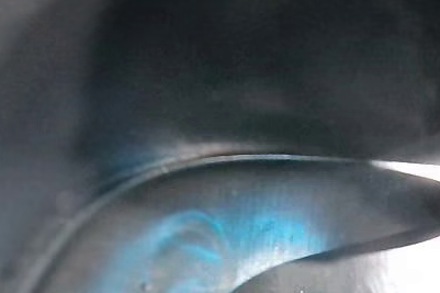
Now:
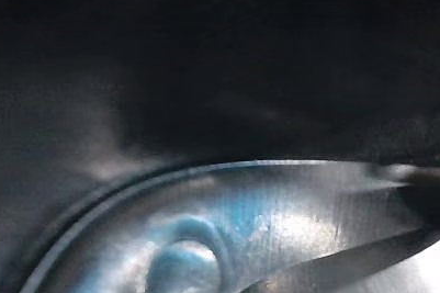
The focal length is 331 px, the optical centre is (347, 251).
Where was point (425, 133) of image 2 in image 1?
on the gripper
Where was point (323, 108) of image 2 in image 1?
on the gripper
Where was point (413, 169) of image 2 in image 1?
on the gripper
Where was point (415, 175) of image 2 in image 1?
on the gripper
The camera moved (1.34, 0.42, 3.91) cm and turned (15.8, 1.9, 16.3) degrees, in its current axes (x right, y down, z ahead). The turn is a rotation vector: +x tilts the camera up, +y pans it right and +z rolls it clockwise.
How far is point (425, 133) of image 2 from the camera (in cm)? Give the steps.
Same point in image 1: it moves with the camera, so can't triangulate
Estimated depth ≈ 7.5 cm
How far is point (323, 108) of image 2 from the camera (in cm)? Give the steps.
Same point in image 1: it moves with the camera, so can't triangulate
Estimated depth ≈ 6.7 cm
